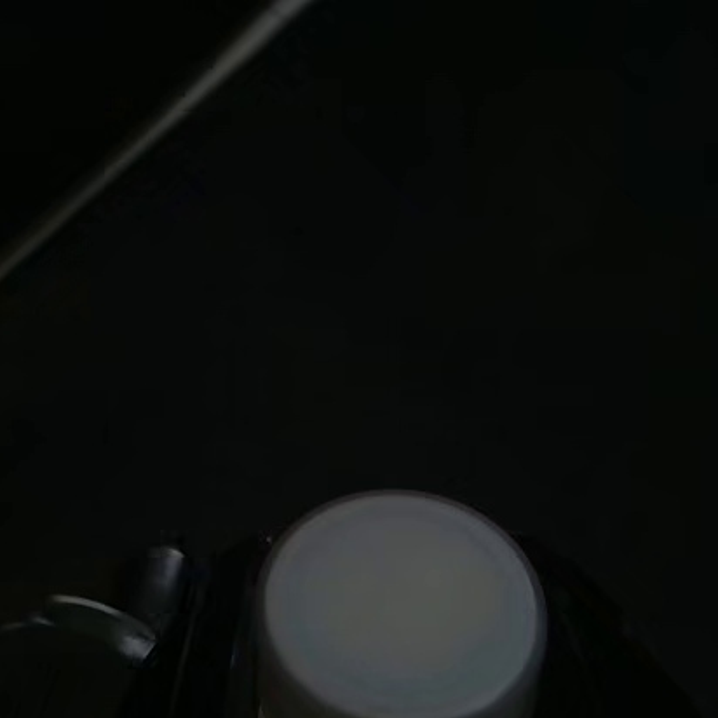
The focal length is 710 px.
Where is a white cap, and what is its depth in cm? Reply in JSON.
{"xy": [403, 605], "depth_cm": 8.0}
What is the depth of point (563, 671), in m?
0.078
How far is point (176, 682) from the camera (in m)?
0.073
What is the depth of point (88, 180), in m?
0.529
